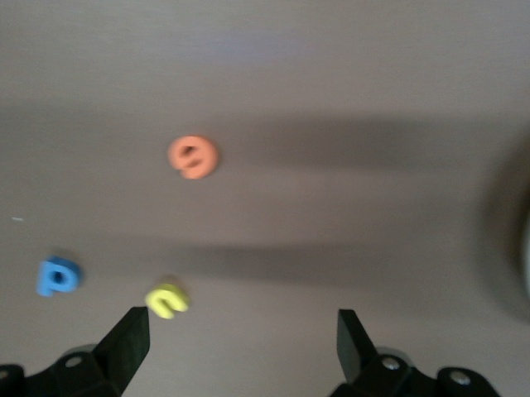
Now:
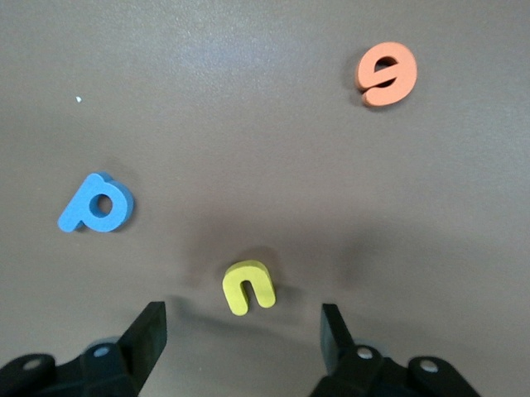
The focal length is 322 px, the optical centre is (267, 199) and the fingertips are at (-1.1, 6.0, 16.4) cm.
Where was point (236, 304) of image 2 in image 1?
[165, 313]
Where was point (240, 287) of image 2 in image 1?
[162, 303]
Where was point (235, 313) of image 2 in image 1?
[167, 318]
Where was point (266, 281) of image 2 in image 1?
[175, 297]
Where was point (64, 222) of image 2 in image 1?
[41, 292]
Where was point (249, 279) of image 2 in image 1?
[164, 298]
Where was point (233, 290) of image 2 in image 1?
[158, 306]
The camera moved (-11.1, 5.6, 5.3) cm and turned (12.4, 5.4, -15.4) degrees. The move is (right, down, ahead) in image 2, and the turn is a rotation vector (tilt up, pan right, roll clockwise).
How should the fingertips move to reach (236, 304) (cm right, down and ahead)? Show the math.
Same point in image 1: (165, 313)
Lens distortion: small
Without the rotation = (165, 313) rotated by (-12.4, -5.4, 15.4) degrees = (77, 364)
Shift in x = 77 - 236 = -159 px
Pixels from centre = 77 - 267 = -190 px
Depth = (focal length * move right - pixels from centre * move ahead) / shift = (322 * (-11.1) - (-190) * 5.3) / (-159) = (-3574.2 - (-1007)) / (-159) = -2567.2 / (-159) = 16.1 cm
Right of the camera = (x - centre x) * depth / focal length = (236 - 267) * 16.1 / 322 = -1.6 cm
Down from the camera = (y - centre y) * depth / focal length = (304 - 199) * 16.1 / 322 = 5.3 cm
From the fingertips = (right, down, depth) - fingertips = (-1.6, 5.3, 16.1) - (-1.1, 6.0, 16.4) = (-0.5, -0.7, -0.3) cm
Between the fingers? yes
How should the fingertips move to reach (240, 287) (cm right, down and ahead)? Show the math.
Same point in image 1: (162, 303)
Lens distortion: small
Without the rotation = (162, 303) rotated by (-12.4, -5.4, 15.4) degrees = (78, 351)
Shift in x = 78 - 240 = -162 px
Pixels from centre = 78 - 267 = -189 px
Depth = (focal length * move right - pixels from centre * move ahead) / shift = (322 * (-11.1) - (-189) * 5.3) / (-162) = (-3574.2 - (-1001.7)) / (-162) = -2572.5 / (-162) = 15.9 cm
Right of the camera = (x - centre x) * depth / focal length = (240 - 267) * 15.9 / 322 = -1.3 cm
Down from the camera = (y - centre y) * depth / focal length = (287 - 199) * 15.9 / 322 = 4.3 cm
From the fingertips = (right, down, depth) - fingertips = (-1.3, 4.3, 15.9) - (-1.1, 6.0, 16.4) = (-0.2, -1.7, -0.5) cm
Between the fingers? maybe
